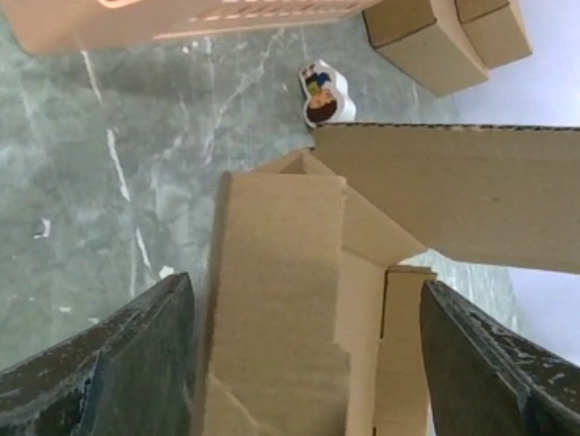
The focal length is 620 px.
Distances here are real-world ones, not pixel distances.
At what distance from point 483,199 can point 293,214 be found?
0.100m

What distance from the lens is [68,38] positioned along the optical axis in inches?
8.91

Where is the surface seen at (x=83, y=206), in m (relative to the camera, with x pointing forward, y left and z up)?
(0.232, 0.077, 0.004)

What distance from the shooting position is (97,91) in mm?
254

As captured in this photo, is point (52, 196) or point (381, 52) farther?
point (381, 52)

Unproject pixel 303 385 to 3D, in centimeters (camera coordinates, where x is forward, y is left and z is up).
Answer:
(12.9, -0.3, -3.5)

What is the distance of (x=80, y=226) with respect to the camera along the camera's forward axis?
0.748 ft

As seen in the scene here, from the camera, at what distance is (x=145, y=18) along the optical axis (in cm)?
24.1

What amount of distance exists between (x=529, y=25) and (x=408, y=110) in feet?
0.938

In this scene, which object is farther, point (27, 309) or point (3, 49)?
point (3, 49)

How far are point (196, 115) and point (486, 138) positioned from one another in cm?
17.4

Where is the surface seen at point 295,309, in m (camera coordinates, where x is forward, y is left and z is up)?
(0.132, -0.001, -0.020)

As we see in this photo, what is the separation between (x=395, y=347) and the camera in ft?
1.159

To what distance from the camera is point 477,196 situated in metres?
0.209

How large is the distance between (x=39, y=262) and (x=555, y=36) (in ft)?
2.361

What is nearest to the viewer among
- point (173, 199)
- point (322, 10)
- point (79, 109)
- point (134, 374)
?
point (134, 374)

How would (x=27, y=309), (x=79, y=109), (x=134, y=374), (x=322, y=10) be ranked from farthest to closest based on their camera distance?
(x=322, y=10), (x=79, y=109), (x=27, y=309), (x=134, y=374)

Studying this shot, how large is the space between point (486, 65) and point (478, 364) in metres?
0.637

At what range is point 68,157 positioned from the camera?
0.761 feet

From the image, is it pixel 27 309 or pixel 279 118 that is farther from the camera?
pixel 279 118

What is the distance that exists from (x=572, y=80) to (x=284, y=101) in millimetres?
511

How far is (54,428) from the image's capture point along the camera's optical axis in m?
0.079

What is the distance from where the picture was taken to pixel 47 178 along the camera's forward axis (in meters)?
0.222
